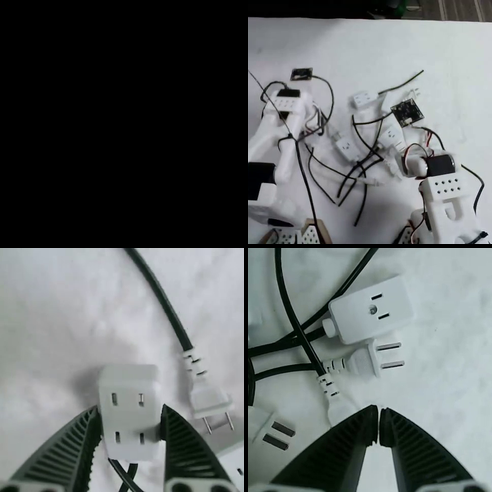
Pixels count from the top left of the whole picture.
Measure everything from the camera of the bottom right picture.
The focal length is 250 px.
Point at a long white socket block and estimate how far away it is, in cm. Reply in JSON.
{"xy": [369, 315], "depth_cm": 15.0}
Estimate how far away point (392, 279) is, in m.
0.148
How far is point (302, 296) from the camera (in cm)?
16.5
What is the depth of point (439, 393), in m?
0.179
